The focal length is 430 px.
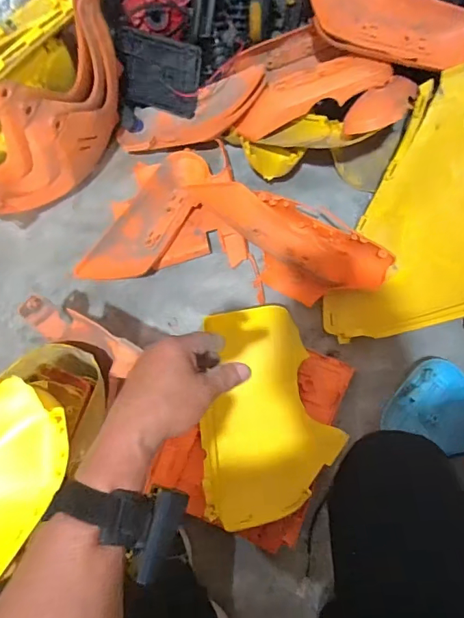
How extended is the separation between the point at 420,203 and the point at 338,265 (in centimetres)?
18.1

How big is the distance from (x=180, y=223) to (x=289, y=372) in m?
0.360

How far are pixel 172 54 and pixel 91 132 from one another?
22.1 centimetres

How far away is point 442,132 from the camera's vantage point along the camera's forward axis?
749 millimetres

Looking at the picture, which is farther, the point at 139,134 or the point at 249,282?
the point at 139,134

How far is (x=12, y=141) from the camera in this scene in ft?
2.375

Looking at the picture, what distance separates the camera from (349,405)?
0.762 metres

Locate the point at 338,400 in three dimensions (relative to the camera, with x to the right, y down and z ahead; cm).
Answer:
(18.6, 16.0, 73.5)

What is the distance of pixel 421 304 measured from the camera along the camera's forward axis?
0.725 metres

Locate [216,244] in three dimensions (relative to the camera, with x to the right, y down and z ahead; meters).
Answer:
(-0.028, -0.125, 0.849)

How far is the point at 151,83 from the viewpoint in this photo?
87.4cm

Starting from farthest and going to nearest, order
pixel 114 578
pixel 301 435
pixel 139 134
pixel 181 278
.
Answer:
pixel 139 134 > pixel 181 278 > pixel 301 435 > pixel 114 578

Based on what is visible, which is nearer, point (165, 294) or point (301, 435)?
point (301, 435)

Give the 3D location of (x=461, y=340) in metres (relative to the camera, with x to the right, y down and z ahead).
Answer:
(0.437, 0.060, 0.794)

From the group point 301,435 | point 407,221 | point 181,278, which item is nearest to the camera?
point 301,435

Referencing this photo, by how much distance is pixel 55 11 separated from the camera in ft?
2.338

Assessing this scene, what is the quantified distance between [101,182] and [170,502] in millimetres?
749

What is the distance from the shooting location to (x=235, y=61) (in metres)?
0.827

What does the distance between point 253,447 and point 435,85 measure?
2.305ft

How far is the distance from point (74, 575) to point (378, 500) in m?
0.358

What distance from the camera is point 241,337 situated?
0.746m

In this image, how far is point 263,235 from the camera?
839mm

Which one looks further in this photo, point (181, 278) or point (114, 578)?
point (181, 278)
